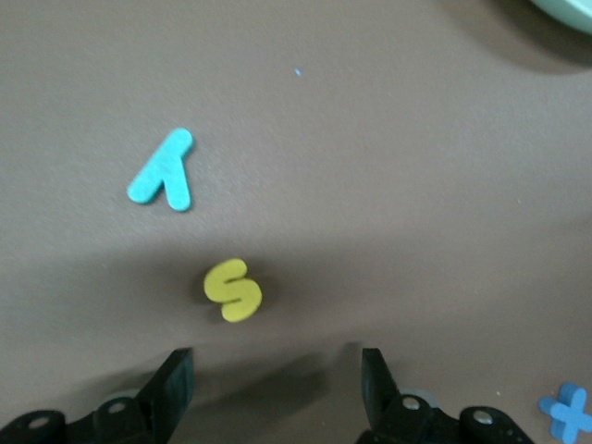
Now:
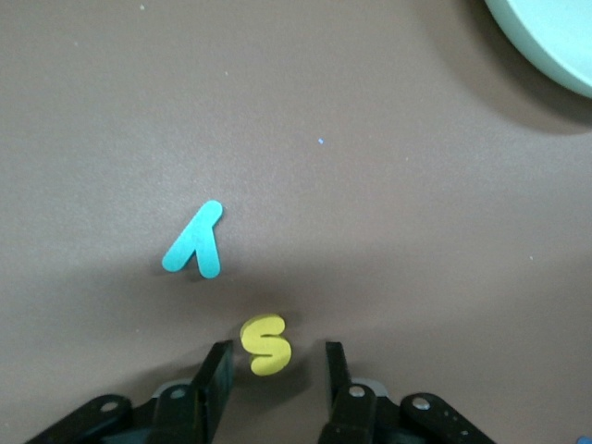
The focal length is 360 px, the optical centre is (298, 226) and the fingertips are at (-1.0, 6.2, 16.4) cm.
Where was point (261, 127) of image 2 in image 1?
[233, 54]
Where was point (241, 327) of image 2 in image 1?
[204, 277]
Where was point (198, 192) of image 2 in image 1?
[166, 121]
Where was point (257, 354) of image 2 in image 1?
[225, 301]
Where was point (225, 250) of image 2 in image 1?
[195, 182]
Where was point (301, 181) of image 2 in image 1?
[278, 116]
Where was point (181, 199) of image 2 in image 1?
[147, 127]
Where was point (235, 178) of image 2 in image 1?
[206, 109]
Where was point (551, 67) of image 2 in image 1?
out of view
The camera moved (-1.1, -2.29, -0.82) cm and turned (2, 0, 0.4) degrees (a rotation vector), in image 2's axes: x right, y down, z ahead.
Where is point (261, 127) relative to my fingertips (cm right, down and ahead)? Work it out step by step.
In image 1: (233, 54)
Lens distortion: small
Without the rotation = (233, 54) rotated by (-2, 0, -0.4) degrees = (233, 70)
Parallax in y = 70 − 127 = -57 px
Pixels from centre = 70 − 226 = -156 px
Depth = (focal length × move down − pixels from centre × move ahead) / parallax = (360 × (-2.29) − (-156) × (-0.82)) / (-57) = (-824.4 − 127.92) / (-57) = -952.32 / (-57) = 16.7 cm
Right of the camera = (x − centre x) × depth / focal length = (261 − 298) × 16.7 / 360 = -1.7 cm
Down from the camera = (y − centre y) × depth / focal length = (127 − 226) × 16.7 / 360 = -4.6 cm
Offset = (right, down, depth) − fingertips = (-1.7, -4.6, 16.7) − (-1.0, 6.2, 16.4) = (-0.7, -10.8, 0.3) cm
If I closed now, would that point be between the fingertips? no
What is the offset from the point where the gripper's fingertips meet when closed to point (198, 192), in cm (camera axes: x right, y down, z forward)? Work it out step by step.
In image 1: (166, 121)
Lens distortion: small
Without the rotation = (166, 121) rotated by (-2, 0, -0.4) degrees = (167, 135)
Parallax in y = 135 − 192 = -57 px
Pixels from centre = 135 − 226 = -91 px
Depth = (focal length × move down − pixels from centre × move ahead) / parallax = (360 × (-2.29) − (-91) × (-0.82)) / (-57) = (-824.4 − 74.62) / (-57) = -899.02 / (-57) = 15.8 cm
Right of the camera = (x − centre x) × depth / focal length = (198 − 298) × 15.8 / 360 = -4.4 cm
Down from the camera = (y − centre y) × depth / focal length = (192 − 226) × 15.8 / 360 = -1.5 cm
Offset = (right, down, depth) − fingertips = (-4.4, -1.5, 15.8) − (-1.0, 6.2, 16.4) = (-3.4, -7.7, -0.6) cm
If I closed now, would that point be between the fingertips? no
